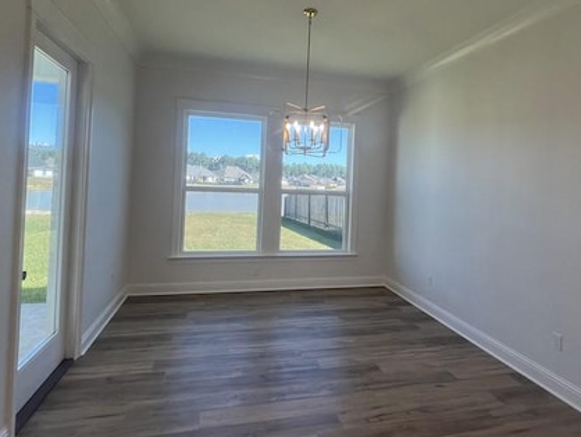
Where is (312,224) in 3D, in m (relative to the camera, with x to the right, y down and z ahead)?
(0.32, 0.06, 5.30)

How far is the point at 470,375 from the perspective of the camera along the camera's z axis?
2.92m

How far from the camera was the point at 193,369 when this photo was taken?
2963 millimetres

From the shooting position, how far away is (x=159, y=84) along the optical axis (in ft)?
14.8

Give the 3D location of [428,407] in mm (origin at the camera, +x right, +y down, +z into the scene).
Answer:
(897, 1190, 2502)

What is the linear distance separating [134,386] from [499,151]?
335 centimetres

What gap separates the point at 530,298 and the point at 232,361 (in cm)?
233

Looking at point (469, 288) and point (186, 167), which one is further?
point (186, 167)

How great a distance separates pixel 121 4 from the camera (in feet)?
10.2

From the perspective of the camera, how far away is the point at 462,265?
3.68m

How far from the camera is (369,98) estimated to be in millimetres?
5072

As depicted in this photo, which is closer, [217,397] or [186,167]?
[217,397]

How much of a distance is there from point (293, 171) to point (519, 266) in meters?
2.96

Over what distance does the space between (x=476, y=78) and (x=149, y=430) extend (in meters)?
3.74

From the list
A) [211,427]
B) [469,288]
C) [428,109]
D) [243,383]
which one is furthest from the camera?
[428,109]

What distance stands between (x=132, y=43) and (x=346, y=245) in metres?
3.56

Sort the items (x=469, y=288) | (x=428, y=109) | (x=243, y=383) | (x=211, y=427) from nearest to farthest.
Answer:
(x=211, y=427) < (x=243, y=383) < (x=469, y=288) < (x=428, y=109)

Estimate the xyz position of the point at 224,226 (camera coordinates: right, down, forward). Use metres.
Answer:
(-0.83, 0.07, 4.97)

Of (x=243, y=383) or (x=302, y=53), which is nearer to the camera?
(x=243, y=383)

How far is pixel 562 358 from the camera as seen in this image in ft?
8.51

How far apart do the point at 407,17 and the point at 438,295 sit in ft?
9.22

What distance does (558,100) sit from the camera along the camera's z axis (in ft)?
8.34

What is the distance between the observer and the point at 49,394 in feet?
8.60
